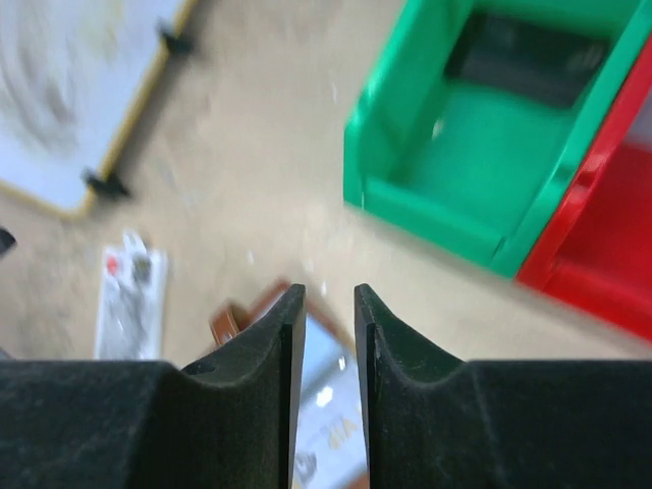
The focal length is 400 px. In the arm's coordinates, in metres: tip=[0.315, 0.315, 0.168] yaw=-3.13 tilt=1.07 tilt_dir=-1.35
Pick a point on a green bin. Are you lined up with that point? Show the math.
Green bin: pixel (467, 163)
Where the gripper would land, going straight down: (408, 297)
Error right in the picture ≈ 0.046 m
Error up in the picture ≈ 0.091 m
Picture right, in the arm's axes = (cos(yaw), sin(yaw)) = (cos(-3.13), sin(-3.13)) = (-1.000, -0.012)
Picture up, in the arm's axes = (-sin(yaw), cos(yaw)) = (0.012, -1.000)
Move = error right × picture right + error up × picture up = 0.046 × (-1.000, -0.012) + 0.091 × (0.012, -1.000) = (-0.045, -0.092) m
New position = tip + move = (0.315, 0.315) + (-0.045, -0.092) = (0.270, 0.223) m
Length of the move = √((-0.045)² + (-0.092)²) = 0.102 m
Lined up (within 0.02 m)? 0.102 ≥ 0.02, so no
